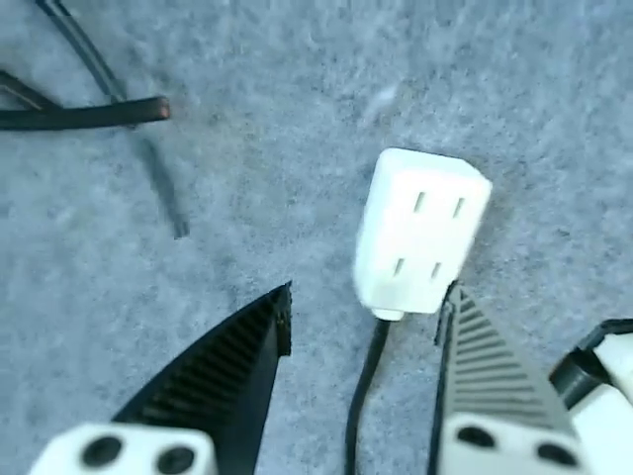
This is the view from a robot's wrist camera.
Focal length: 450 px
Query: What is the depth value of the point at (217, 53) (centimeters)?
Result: ~12.0 centimeters.
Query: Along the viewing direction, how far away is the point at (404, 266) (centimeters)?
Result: ~13.4 centimeters.
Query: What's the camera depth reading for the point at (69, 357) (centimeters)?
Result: ~16.9 centimeters.
